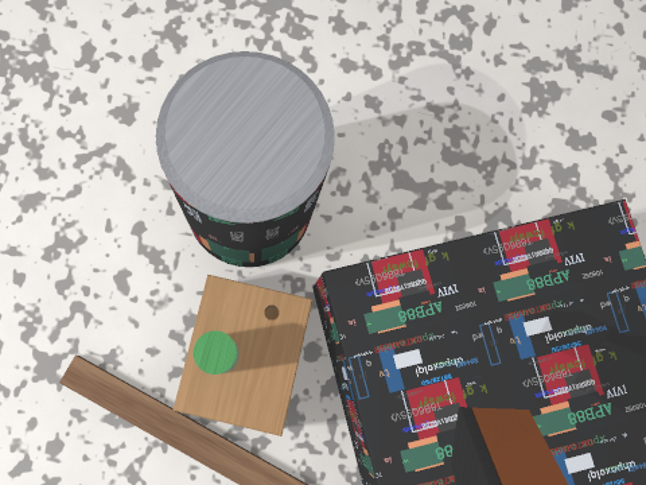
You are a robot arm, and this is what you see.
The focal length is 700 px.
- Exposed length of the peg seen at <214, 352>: 1.5 in
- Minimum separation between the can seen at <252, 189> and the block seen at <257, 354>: 0.5 in
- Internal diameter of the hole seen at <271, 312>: 0.3 in
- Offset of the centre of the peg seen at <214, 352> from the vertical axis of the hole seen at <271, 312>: 1.2 in
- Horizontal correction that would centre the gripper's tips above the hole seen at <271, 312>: 1.4 in
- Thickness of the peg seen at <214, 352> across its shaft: 0.7 in
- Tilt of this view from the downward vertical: 11 deg
